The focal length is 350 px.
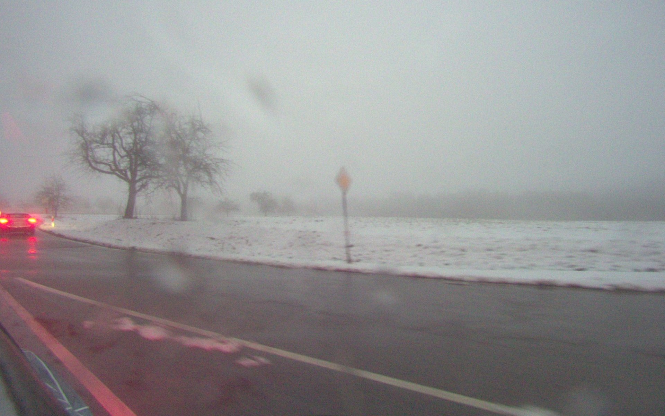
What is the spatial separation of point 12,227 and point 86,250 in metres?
10.7

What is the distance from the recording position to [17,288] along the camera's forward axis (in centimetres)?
703

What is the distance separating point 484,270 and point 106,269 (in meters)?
10.7

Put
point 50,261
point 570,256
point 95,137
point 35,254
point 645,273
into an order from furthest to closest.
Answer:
point 95,137, point 35,254, point 50,261, point 570,256, point 645,273

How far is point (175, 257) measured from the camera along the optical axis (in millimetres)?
12411

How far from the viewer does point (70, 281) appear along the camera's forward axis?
7875 millimetres

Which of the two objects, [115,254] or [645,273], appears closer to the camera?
[645,273]

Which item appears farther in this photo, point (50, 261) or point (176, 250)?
point (176, 250)

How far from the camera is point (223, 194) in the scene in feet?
78.4

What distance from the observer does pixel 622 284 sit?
677 centimetres

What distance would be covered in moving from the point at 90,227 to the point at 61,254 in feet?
63.8

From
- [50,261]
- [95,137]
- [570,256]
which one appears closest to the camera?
[570,256]

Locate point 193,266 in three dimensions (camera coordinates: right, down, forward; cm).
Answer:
(-393, 171, 1016)

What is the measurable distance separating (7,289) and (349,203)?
789 centimetres

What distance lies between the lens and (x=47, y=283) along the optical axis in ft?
25.0

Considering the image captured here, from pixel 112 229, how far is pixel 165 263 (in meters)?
17.9

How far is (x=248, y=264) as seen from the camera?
10692 millimetres

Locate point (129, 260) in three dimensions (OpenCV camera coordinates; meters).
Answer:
(-6.57, 1.74, 11.48)

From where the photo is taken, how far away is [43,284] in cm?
751

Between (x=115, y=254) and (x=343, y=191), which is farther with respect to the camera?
(x=115, y=254)

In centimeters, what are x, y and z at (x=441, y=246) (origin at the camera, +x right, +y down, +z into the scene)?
(375, 127, 1140)

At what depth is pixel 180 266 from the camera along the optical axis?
33.3ft

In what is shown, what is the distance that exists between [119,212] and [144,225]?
729 centimetres
